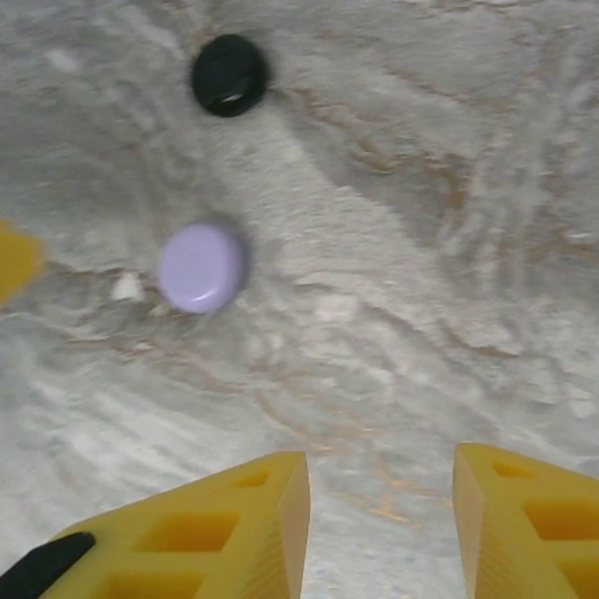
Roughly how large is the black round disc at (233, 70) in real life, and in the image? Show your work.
Physical span ≈ 4.6 cm
Edge pixels: (200, 104), (256, 48)
Apparent span = √((256 − 200)² + (104 − 48)²) = 79 px
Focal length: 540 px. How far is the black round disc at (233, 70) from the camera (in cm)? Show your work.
Depth = focal length × physical span ÷ apparent span = 540 × 4.6 ÷ 79 = 31.4 cm
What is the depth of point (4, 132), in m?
0.376
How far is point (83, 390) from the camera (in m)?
0.316
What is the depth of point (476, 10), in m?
0.291
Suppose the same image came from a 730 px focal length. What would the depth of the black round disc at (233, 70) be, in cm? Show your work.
Depth = focal length × physical span ÷ apparent span = 730 × 4.6 ÷ 79 = 42.5 cm
